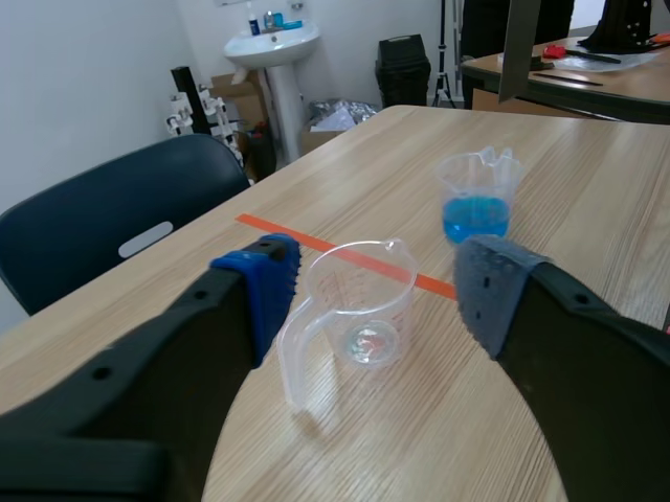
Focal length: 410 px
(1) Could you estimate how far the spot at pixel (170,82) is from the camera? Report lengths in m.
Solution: roughly 2.278 meters
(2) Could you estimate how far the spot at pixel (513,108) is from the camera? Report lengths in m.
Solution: roughly 1.085 meters
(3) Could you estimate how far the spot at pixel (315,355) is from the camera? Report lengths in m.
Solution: roughly 0.393 meters
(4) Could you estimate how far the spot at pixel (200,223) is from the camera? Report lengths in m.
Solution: roughly 0.643 meters
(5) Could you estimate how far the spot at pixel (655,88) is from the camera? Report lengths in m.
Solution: roughly 0.815 meters
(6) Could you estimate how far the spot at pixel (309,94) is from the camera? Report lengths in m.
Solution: roughly 2.697 meters
